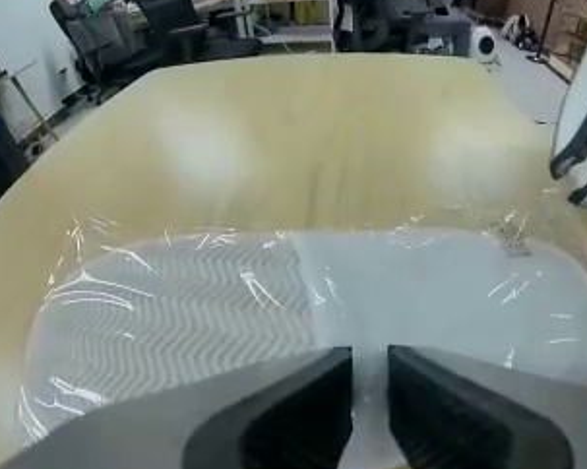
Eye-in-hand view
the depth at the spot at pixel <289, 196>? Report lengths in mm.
211 millimeters
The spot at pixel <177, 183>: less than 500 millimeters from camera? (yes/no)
Yes
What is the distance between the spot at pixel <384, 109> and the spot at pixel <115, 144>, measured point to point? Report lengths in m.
0.311 meters
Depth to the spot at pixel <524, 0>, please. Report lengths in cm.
262.8 centimeters
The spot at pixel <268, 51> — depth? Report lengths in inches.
112.7 inches
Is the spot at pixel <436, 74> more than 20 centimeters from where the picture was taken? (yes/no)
Yes
